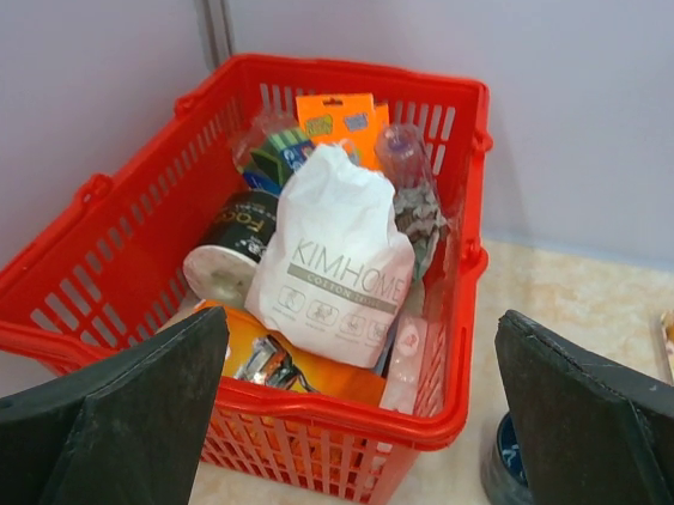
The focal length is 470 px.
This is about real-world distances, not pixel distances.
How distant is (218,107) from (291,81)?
0.332ft

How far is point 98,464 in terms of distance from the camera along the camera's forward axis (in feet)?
0.263

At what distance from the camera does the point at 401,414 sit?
0.242m

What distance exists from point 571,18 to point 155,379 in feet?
1.840

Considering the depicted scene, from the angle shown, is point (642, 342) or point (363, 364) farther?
point (642, 342)

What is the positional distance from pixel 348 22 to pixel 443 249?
0.972 ft

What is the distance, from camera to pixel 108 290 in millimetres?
410

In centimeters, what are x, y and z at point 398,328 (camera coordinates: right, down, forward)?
(5.6, 7.0, 42.7)

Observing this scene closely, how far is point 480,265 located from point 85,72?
15.22 inches

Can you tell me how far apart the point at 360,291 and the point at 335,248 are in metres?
0.040

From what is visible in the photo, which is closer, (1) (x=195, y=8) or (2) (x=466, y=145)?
(2) (x=466, y=145)

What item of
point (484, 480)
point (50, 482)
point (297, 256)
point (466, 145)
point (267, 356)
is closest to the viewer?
point (50, 482)

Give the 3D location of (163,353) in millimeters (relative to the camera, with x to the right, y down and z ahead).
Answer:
(-39, 23, 106)

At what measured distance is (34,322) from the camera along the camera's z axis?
0.338m

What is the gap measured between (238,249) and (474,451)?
1.027 feet

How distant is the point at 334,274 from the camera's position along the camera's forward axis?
0.366m

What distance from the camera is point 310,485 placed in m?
0.416

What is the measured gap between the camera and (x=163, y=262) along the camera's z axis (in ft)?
1.597

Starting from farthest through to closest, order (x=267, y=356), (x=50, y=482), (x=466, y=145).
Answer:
(x=466, y=145), (x=267, y=356), (x=50, y=482)

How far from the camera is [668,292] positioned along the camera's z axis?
617 millimetres

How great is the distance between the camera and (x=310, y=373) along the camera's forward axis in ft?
1.312

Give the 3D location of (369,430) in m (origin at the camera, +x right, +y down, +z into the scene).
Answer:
(0.017, 0.094, 0.244)

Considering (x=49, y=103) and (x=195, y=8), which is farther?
(x=195, y=8)
